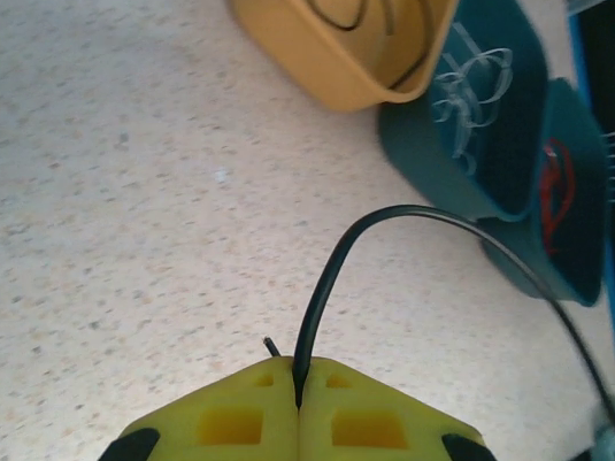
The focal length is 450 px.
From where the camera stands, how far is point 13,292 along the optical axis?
20.9 centimetres

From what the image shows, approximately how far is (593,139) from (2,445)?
0.647 m

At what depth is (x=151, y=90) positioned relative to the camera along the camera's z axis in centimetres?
26.5

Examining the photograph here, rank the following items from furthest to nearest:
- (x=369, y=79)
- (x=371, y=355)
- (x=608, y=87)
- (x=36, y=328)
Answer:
(x=608, y=87) → (x=371, y=355) → (x=369, y=79) → (x=36, y=328)

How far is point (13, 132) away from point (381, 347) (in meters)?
0.289

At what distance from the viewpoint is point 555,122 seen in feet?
1.810

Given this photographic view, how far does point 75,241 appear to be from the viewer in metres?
0.229

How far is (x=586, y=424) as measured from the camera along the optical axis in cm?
57.1

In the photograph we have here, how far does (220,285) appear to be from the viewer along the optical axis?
279mm

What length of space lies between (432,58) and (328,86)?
0.297 ft

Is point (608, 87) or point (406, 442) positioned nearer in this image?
point (406, 442)

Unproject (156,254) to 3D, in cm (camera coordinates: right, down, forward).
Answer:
(-8.7, 1.4, 25.6)

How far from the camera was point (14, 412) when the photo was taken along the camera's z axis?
0.203 m

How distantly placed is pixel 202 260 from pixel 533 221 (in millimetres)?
305

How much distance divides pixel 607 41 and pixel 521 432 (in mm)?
660

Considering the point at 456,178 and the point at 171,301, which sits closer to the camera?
the point at 171,301

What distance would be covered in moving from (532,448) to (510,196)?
0.274 m

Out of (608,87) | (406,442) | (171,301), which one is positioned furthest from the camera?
(608,87)

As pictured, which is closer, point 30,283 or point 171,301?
point 30,283

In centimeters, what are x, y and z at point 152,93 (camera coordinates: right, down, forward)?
(-9.4, -8.3, 26.6)

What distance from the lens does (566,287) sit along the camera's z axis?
0.445m

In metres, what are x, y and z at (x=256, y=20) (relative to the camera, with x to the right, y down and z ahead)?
(-0.034, -0.140, 0.293)

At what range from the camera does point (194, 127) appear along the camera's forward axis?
0.921ft
